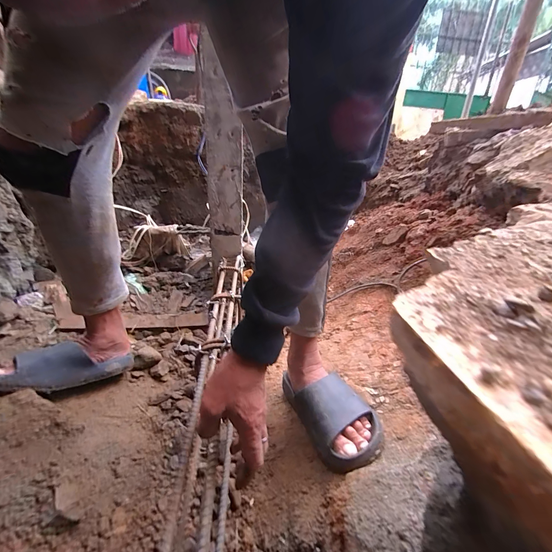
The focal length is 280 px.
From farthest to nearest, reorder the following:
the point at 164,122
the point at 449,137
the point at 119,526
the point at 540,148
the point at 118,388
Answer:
the point at 164,122, the point at 449,137, the point at 540,148, the point at 118,388, the point at 119,526

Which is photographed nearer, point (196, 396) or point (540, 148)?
point (196, 396)

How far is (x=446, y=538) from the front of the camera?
11.8 centimetres

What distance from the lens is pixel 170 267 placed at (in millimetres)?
1127

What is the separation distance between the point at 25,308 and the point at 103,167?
22.22 inches

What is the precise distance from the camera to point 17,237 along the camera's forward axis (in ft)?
2.53

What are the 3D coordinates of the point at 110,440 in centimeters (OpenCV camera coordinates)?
(-29.9, 29.8, 50.1)

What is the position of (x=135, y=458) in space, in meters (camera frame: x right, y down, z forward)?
(-0.246, 0.320, 0.486)

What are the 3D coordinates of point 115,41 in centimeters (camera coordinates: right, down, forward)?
(-22.6, -33.1, 38.6)

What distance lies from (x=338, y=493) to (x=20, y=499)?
1.398 ft

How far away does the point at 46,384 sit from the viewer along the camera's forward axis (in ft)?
1.64

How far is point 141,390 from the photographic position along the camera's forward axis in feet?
2.12

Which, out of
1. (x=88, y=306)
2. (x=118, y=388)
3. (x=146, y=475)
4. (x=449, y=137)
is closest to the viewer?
(x=146, y=475)

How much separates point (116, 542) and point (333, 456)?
0.32 m

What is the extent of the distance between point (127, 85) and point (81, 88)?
0.07 m

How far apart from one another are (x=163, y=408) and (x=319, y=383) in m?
0.36

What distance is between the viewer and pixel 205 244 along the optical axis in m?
1.49

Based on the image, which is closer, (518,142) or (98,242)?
(98,242)

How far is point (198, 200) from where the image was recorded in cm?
148.1

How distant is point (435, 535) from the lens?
12.2 cm

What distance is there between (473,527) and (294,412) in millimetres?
494

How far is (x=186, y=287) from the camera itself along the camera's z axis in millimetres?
1052

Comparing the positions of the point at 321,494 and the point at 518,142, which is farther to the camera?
the point at 518,142
